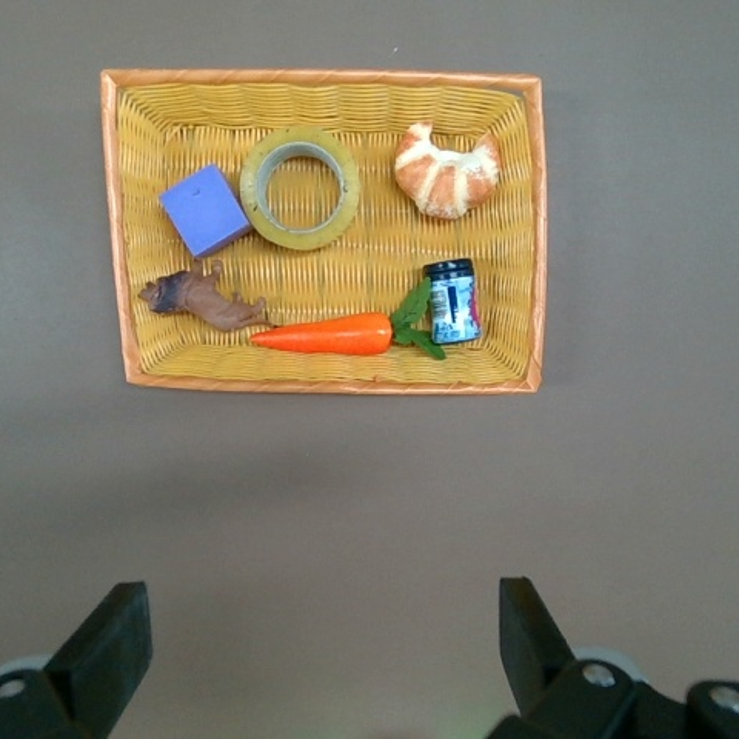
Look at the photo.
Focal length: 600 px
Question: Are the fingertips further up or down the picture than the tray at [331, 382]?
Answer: Down

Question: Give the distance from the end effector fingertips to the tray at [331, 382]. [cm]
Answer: Roughly 40.6 cm

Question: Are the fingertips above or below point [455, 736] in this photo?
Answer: Above

